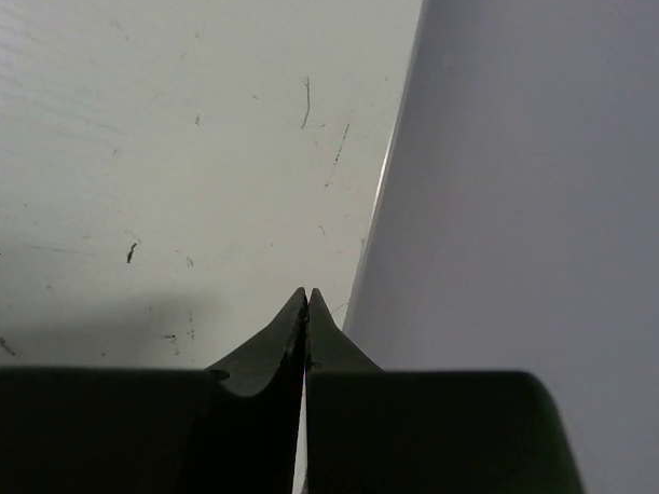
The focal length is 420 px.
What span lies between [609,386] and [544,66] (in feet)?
0.758

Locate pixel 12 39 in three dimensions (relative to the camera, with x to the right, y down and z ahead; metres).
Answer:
(-0.101, -0.066, 0.133)

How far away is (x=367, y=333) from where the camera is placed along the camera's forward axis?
37.5cm

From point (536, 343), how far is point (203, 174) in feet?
0.826

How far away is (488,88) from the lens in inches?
13.33

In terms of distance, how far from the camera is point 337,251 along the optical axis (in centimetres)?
29.4

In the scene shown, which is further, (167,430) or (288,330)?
(288,330)

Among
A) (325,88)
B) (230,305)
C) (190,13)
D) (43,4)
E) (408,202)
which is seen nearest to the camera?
(43,4)

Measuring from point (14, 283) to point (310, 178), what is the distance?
0.522 ft

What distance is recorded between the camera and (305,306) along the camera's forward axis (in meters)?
0.126

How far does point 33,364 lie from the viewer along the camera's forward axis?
155 millimetres

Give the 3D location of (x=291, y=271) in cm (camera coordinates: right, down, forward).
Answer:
(-2.3, 1.5, 26.1)

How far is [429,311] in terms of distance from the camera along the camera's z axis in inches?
13.60

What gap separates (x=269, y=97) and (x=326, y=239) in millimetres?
100

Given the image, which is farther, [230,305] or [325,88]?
[325,88]

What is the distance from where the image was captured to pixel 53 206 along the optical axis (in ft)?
0.495

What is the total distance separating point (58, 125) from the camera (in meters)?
0.147

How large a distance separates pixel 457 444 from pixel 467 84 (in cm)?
36.6

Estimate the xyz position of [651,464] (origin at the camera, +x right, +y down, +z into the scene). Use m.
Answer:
(0.196, 0.132, 0.256)

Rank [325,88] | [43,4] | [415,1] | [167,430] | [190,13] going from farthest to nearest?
[415,1] > [325,88] > [190,13] > [43,4] > [167,430]

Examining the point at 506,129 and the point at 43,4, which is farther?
the point at 506,129

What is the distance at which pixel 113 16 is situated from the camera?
0.154m

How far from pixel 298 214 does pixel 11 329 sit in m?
0.152
